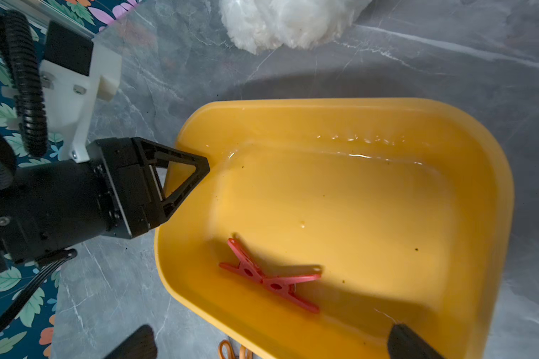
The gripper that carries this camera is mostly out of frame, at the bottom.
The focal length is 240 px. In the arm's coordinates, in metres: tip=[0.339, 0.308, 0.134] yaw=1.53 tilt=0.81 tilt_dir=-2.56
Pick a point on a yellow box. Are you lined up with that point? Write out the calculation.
Yellow box: at (364, 188)
Spot straight below the gripper: (342, 292)
Offset right in the picture ≈ 0.021 m
Offset up in the picture ≈ 0.077 m
Picture right, in the arm's axes = (cos(yaw), sin(yaw)) = (cos(1.53), sin(1.53)) = (0.041, 0.999)
Picture up, in the arm's axes = (-sin(yaw), cos(yaw)) = (-0.999, 0.041)
Move = offset right × picture right + offset up × picture up = 0.021 × (0.041, 0.999) + 0.077 × (-0.999, 0.041) = (-0.076, 0.024) m
Target = tip + move = (0.339, 0.308) + (-0.076, 0.024) = (0.263, 0.332) m
Length of the move = √((-0.076)² + 0.024²) = 0.080 m
Lined up (within 0.02 m)? 0.080 ≥ 0.02, so no
